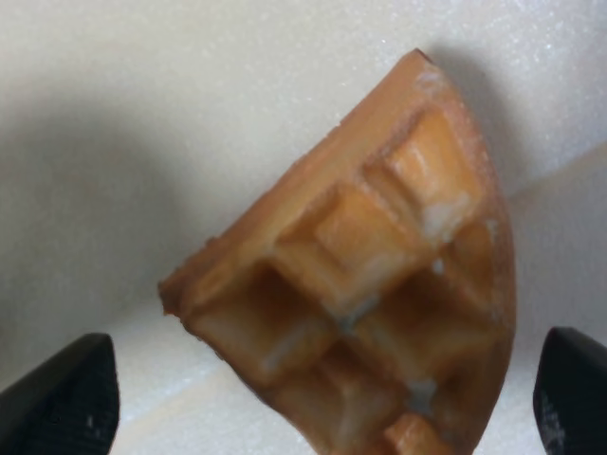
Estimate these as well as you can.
**Question:** How far are point (x=561, y=399) and point (x=311, y=370) from each other, in mm? Roughly is fine.
**Answer:** 52 mm

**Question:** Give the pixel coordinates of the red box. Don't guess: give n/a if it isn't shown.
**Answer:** n/a

**Question:** Which is at less depth: the waffle near (x=360, y=285) or point (x=39, y=167)? Don't guess: give n/a if it isn't shown.
**Answer:** the waffle near (x=360, y=285)

**Question:** If you measured from the camera, how much farther would point (x=119, y=435) be than point (x=570, y=437), in mm? Roughly is fine.
**Answer:** 65 mm

